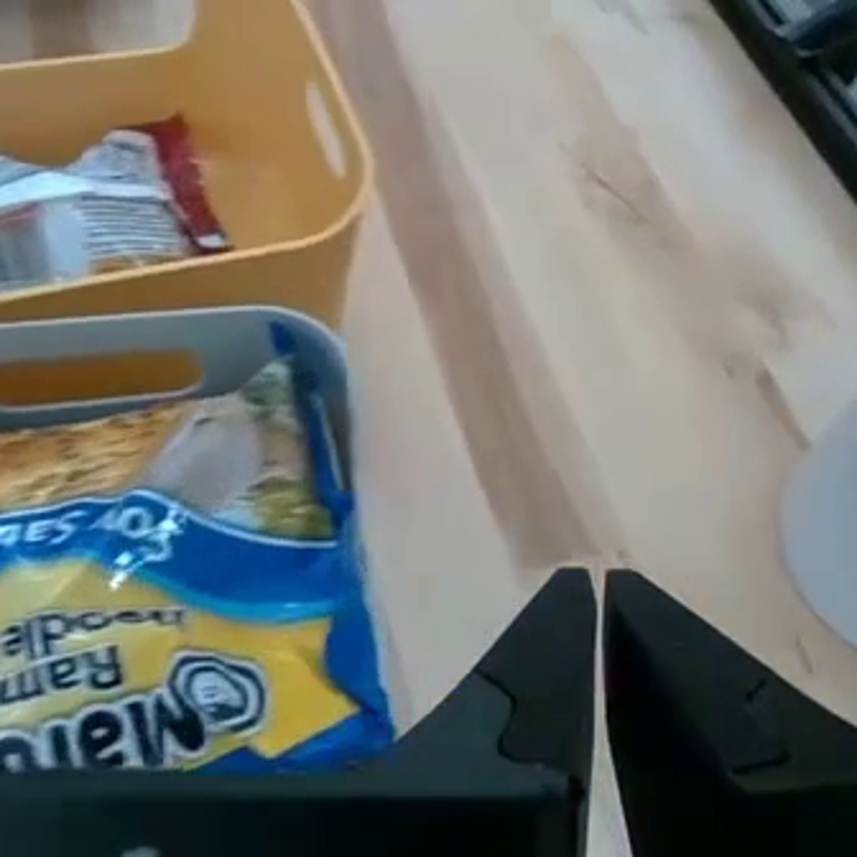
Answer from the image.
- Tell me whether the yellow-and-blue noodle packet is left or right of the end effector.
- left
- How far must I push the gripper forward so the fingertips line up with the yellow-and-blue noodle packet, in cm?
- 5.1 cm
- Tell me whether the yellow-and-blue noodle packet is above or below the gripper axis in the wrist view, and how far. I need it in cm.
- down: 3.3 cm
